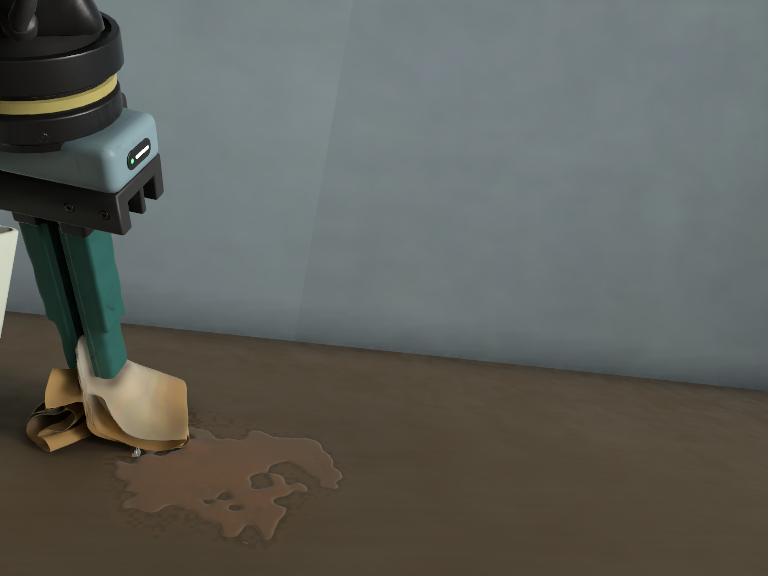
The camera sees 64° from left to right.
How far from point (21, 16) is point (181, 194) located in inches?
13.17

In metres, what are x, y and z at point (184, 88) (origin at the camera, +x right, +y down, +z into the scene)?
(-0.162, -0.162, 0.500)

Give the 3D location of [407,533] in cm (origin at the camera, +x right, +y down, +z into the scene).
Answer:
(1.2, 12.5, 31.4)

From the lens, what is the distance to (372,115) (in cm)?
54.3

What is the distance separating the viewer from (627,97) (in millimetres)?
602

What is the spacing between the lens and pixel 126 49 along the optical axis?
0.48m

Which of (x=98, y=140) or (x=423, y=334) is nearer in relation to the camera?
(x=98, y=140)

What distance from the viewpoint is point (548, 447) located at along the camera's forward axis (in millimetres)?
454

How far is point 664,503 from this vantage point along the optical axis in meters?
0.40

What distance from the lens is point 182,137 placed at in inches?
20.02

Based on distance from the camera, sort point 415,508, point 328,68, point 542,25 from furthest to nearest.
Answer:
point 542,25 > point 328,68 > point 415,508

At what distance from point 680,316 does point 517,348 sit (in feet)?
0.65

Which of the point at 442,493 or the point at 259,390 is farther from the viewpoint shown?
the point at 259,390

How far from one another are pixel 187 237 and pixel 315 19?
0.698 ft

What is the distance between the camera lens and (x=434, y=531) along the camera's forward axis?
1.051 ft

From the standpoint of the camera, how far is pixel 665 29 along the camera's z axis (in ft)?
1.95

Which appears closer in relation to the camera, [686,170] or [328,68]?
[328,68]

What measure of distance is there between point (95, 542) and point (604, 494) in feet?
0.98

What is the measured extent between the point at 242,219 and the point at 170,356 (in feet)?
0.44

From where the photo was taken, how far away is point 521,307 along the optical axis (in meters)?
0.63

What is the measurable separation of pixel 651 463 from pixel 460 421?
14.6 cm

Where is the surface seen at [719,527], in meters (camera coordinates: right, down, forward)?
(0.210, 0.150, 0.386)

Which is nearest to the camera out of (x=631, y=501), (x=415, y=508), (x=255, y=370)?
(x=415, y=508)
